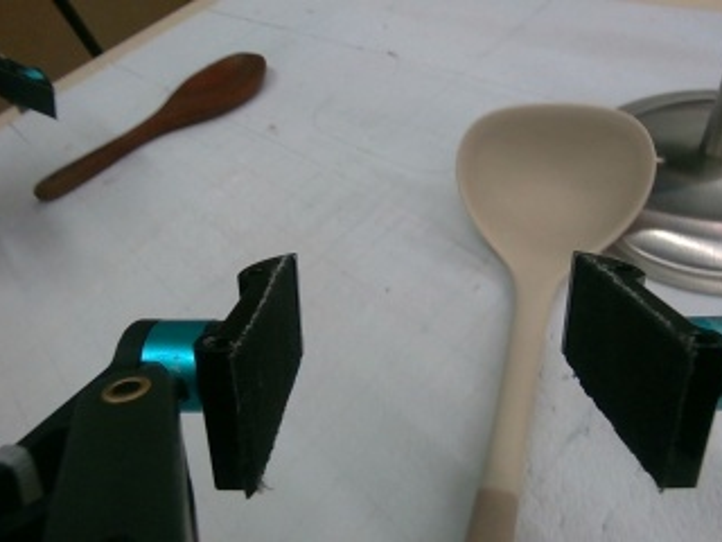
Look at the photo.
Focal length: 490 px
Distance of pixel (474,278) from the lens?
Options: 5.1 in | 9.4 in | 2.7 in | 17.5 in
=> 9.4 in
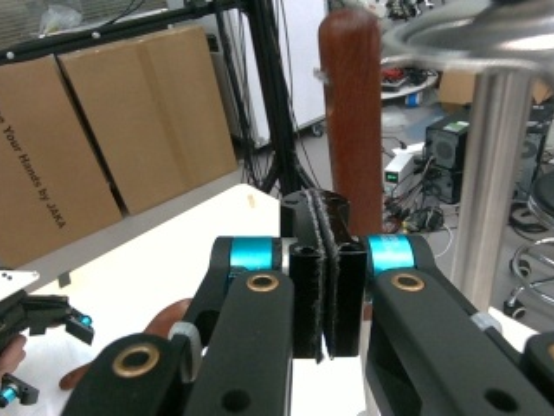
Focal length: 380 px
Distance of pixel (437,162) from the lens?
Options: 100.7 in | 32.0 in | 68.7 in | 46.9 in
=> 68.7 in
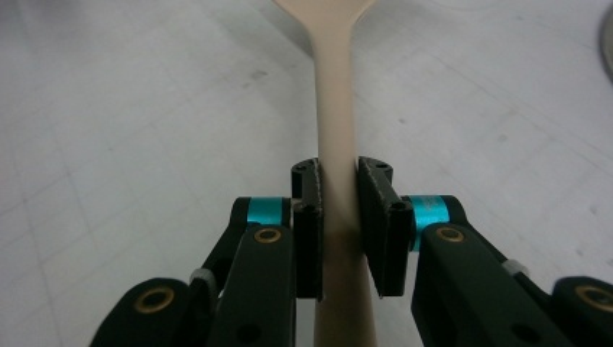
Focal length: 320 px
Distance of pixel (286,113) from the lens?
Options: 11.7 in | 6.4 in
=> 6.4 in
